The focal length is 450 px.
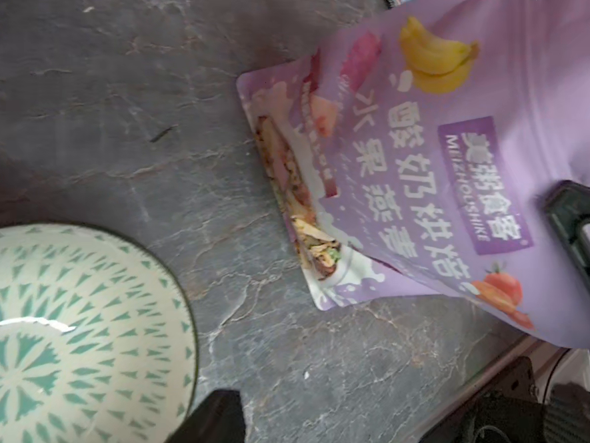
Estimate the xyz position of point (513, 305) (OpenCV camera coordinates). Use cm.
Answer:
(10.2, 3.7, 20.0)

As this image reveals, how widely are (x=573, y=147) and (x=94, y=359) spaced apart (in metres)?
0.231

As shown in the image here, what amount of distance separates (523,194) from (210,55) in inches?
8.64

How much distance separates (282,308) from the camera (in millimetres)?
326

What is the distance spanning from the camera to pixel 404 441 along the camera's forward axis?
1.263 feet

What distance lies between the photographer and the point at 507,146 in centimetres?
16.1

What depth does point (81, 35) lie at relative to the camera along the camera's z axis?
26.1 centimetres

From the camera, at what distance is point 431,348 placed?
0.414 meters

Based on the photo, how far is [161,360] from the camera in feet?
0.765

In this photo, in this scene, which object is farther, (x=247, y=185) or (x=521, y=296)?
(x=247, y=185)

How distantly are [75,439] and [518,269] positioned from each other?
0.678 feet

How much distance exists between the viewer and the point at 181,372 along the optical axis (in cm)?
22.6

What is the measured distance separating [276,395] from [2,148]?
0.659ft

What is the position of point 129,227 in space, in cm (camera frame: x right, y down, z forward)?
(-8.6, 0.1, 27.3)

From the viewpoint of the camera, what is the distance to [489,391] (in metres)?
0.431

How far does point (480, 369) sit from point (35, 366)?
38.2 cm

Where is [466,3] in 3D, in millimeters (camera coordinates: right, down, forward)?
(70, -83, 166)

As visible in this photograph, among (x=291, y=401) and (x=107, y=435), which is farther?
(x=291, y=401)

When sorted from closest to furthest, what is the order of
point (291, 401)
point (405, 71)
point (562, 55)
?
1. point (562, 55)
2. point (405, 71)
3. point (291, 401)

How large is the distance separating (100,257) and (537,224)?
0.605 ft

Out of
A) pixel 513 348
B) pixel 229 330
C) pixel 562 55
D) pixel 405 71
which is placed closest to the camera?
pixel 562 55

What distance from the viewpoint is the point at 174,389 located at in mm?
227
